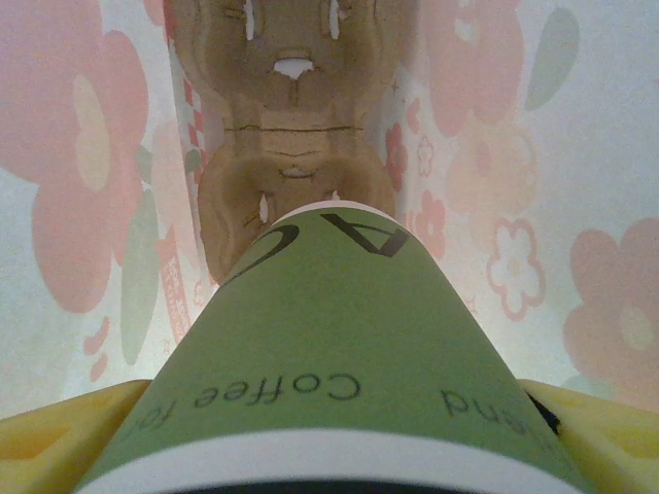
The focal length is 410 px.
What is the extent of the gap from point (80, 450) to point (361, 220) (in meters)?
0.072

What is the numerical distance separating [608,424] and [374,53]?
0.586 ft

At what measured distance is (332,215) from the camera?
0.338ft

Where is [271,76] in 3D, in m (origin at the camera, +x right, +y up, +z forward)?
(-0.027, 0.087, 0.205)

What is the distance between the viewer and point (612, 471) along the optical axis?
59 mm

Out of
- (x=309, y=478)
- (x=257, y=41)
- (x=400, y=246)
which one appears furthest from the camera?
(x=257, y=41)

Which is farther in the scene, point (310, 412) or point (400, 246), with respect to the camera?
point (400, 246)

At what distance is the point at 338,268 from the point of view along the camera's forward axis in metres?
0.077

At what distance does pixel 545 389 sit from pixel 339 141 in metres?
0.156

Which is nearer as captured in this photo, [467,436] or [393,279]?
[467,436]

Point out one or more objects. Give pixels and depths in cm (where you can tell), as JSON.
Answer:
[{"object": "flower-printed paper bag", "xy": [582, 154]}, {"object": "brown pulp cup carrier", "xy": [293, 135]}, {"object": "takeout coffee", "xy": [330, 360], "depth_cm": 5.4}]

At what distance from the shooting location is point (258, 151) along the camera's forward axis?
0.679 feet

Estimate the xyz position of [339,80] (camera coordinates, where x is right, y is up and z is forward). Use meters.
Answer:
(0.007, 0.085, 0.204)

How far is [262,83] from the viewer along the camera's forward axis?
20.4 cm

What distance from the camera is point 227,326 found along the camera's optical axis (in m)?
0.067

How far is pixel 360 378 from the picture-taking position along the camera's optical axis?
5.2 cm

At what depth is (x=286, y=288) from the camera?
2.85 inches

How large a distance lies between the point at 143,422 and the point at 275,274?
34mm
